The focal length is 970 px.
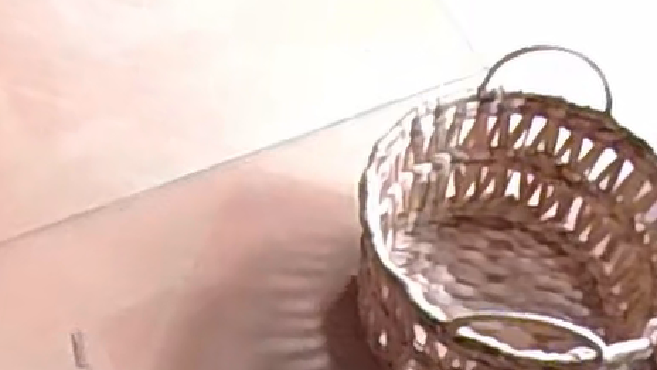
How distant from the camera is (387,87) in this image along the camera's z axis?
104.1cm

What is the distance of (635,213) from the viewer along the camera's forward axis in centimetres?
85.0

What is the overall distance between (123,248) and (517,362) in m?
0.39

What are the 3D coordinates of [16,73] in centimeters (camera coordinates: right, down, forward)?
(-32.5, -11.7, 100.2)

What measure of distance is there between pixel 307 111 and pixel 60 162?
25.7 centimetres

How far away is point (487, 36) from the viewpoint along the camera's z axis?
1082mm

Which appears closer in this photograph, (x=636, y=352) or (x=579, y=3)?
(x=636, y=352)

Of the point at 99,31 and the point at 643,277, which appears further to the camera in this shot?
the point at 99,31

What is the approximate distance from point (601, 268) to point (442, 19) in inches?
13.59

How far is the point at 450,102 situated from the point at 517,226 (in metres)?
0.18

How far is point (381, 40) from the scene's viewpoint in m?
1.07

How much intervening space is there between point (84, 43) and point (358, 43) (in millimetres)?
295

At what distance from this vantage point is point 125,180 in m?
0.94

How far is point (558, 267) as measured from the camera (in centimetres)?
91.9

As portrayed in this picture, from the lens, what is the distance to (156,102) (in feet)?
3.24

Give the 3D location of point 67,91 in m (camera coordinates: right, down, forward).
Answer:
(-0.268, -0.096, 0.986)

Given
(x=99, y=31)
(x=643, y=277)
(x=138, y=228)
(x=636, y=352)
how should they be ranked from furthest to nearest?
(x=99, y=31) → (x=138, y=228) → (x=643, y=277) → (x=636, y=352)

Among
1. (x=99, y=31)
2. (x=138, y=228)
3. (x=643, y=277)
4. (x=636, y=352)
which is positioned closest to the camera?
(x=636, y=352)

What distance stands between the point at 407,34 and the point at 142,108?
0.30m

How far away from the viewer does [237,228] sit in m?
0.92

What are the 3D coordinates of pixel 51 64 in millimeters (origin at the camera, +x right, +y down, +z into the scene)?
(-290, -126, 1009)

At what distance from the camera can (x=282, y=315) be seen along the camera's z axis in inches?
34.50
